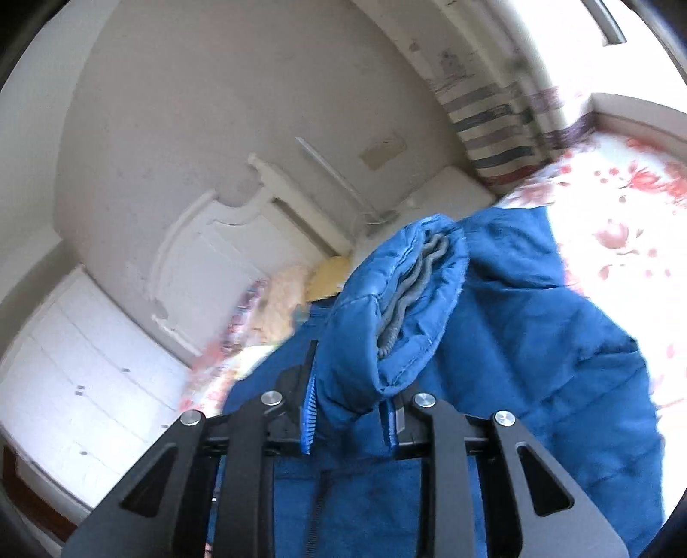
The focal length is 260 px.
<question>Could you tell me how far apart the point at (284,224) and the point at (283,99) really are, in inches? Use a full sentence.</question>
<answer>The point at (284,224) and the point at (283,99) sit about 20.7 in from each other.</answer>
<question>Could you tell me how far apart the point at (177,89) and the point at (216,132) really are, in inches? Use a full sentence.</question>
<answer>The point at (177,89) and the point at (216,132) sit about 12.4 in from each other.</answer>
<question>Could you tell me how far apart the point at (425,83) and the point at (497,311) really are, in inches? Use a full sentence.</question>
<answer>The point at (425,83) and the point at (497,311) sit about 36.8 in from each other.</answer>
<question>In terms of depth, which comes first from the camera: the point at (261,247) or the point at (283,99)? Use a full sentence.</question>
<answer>For the point at (261,247) versus the point at (283,99), closer to the camera is the point at (283,99).</answer>
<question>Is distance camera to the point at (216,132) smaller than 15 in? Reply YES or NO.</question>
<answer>NO</answer>
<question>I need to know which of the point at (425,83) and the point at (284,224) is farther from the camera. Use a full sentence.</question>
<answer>Of the point at (425,83) and the point at (284,224), the more remote from the camera is the point at (284,224).</answer>
